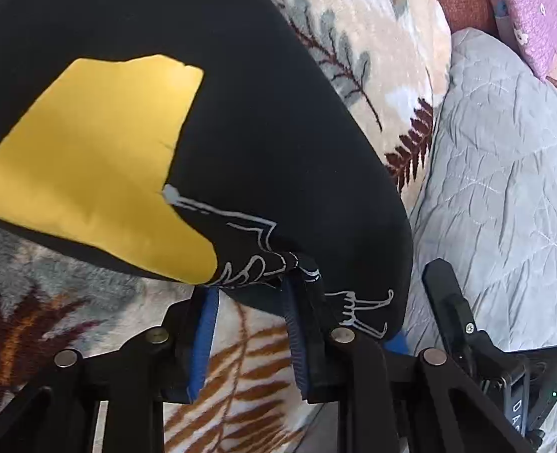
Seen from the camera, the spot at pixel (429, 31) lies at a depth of 10.9 inches.
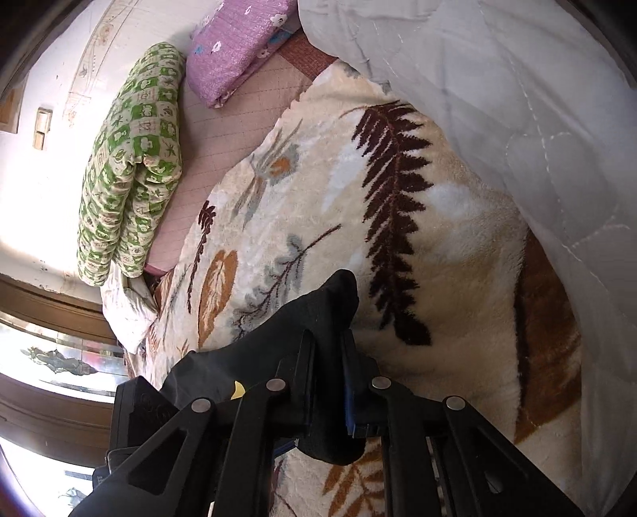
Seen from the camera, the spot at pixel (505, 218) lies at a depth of 4.2 inches.
